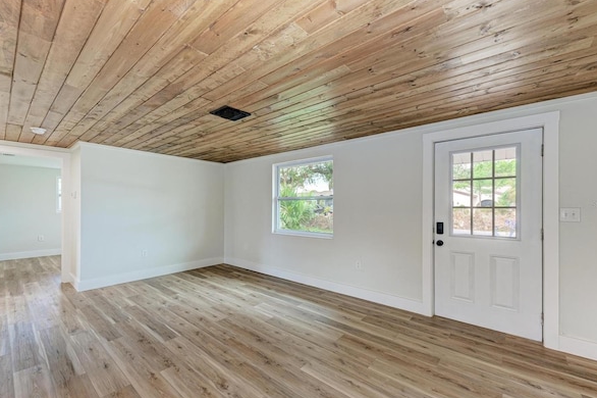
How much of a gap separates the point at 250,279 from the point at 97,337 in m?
2.31

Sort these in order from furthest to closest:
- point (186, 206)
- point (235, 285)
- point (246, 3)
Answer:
point (186, 206) → point (235, 285) → point (246, 3)

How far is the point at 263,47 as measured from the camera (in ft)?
5.26

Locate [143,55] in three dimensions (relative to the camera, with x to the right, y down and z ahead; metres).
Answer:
(-0.96, -0.88, 1.69)

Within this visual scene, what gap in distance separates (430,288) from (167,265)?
437 centimetres

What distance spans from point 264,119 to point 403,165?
1.78 meters

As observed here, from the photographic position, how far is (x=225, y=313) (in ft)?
10.5

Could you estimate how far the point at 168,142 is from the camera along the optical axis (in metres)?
4.01

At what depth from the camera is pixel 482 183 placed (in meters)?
2.86

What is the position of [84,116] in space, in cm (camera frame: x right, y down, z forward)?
(-226, -86, 289)

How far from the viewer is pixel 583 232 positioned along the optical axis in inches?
90.2

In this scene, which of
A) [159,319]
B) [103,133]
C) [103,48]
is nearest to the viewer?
[103,48]

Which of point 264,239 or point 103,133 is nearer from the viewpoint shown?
point 103,133

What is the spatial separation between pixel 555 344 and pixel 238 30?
3.51 m

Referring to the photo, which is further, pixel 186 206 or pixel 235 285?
pixel 186 206

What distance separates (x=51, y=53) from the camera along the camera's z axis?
1688 millimetres

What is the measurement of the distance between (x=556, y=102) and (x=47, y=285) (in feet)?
22.9

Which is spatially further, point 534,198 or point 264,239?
point 264,239

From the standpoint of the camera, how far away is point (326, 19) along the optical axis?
1.37m

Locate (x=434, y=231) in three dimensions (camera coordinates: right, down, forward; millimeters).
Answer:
(1577, 375, 3105)

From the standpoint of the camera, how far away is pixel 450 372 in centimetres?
204

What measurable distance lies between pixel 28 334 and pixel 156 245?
224cm

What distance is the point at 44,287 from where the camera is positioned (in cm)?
421
